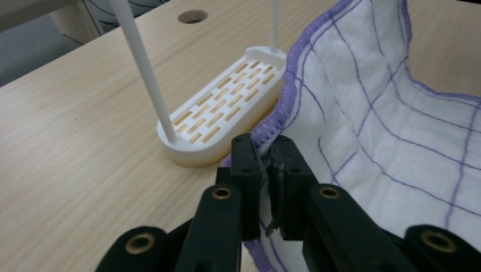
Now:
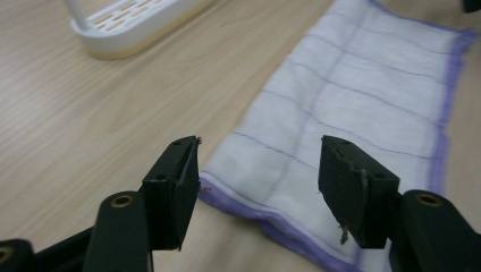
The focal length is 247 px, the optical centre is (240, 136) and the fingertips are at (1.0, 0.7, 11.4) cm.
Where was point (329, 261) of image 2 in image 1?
out of view
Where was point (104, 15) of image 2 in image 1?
[184, 112]
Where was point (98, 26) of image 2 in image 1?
[180, 128]
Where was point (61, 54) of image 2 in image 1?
[143, 160]
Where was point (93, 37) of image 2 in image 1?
[184, 151]
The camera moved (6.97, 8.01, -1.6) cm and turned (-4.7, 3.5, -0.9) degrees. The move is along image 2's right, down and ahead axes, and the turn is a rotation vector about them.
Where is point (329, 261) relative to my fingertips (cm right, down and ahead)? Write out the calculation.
In image 1: out of view, so can't triangulate
Depth ≈ 13.4 cm
Right of the camera = (x − centre x) × depth / focal length = (329 − 240) × 13.4 / 247 = 4.8 cm
Down from the camera = (y − centre y) × depth / focal length = (261 − 136) × 13.4 / 247 = 6.8 cm
Offset = (right, down, depth) − fingertips = (4.8, 6.8, 13.4) − (1.0, 0.7, 11.4) = (3.8, 6.1, 2.0) cm
Would the fingertips close on that exact spot? no
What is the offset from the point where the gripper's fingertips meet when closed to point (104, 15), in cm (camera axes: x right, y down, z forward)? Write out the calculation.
In image 1: (184, 112)
Lens distortion: small
With the camera's turn undone = (184, 112) rotated by (4.7, -3.5, 0.9) degrees = (168, 90)
Disparity in y = 90 − 15 = 75 px
Pixels from centre = 90 − 136 = -46 px
Depth = (focal length × move down − pixels from centre × move ahead) / disparity = (247 × 8.01 − (-46) × (-1.6)) / 75 = (1978.47 − 73.6) / 75 = 1904.87 / 75 = 25.4 cm
Right of the camera ≈ -14.1 cm
Down from the camera ≈ -12.6 cm
Offset = (right, down, depth) − fingertips = (-14.1, -12.6, 25.4) − (1.0, 0.7, 11.4) = (-15.1, -13.3, 14.0) cm
Would the fingertips close on that exact spot? no
